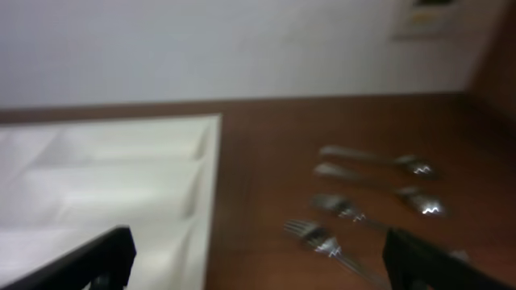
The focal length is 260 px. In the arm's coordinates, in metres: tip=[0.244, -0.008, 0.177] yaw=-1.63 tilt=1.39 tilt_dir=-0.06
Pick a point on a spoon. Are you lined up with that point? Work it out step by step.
Spoon: at (425, 202)
Going straight down, the gripper lands: below the picture
Gap right in the picture ≈ 0.227 m
Gap up in the picture ≈ 0.187 m
Picture right, in the arm's axes = (cos(yaw), sin(yaw)) = (cos(-1.63), sin(-1.63)) = (-0.059, -0.998)
Picture up, in the arm's axes = (-sin(yaw), cos(yaw)) = (0.998, -0.059)
Move = gap right × picture right + gap up × picture up = 0.227 × (-0.059, -0.998) + 0.187 × (0.998, -0.059) = (0.173, -0.238) m
New position = tip + move = (0.244, -0.008) + (0.173, -0.238) = (0.417, -0.246) m
Length of the move = √(0.173² + (-0.238)²) = 0.294 m
Lined up (within 0.02 m)? 0.294 ≥ 0.02, so no
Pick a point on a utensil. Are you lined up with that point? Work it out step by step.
Utensil: at (411, 163)
Going straight down, the gripper lands: below the picture
Gap right in the picture ≈ 0.249 m
Gap up in the picture ≈ 0.269 m
Picture right, in the arm's axes = (cos(yaw), sin(yaw)) = (cos(-1.63), sin(-1.63)) = (-0.059, -0.998)
Picture up, in the arm's axes = (-sin(yaw), cos(yaw)) = (0.998, -0.059)
Move = gap right × picture right + gap up × picture up = 0.249 × (-0.059, -0.998) + 0.269 × (0.998, -0.059) = (0.254, -0.264) m
New position = tip + move = (0.244, -0.008) + (0.254, -0.264) = (0.498, -0.272) m
Length of the move = √(0.254² + (-0.264)²) = 0.366 m
Lined up (within 0.02 m)? 0.366 ≥ 0.02, so no
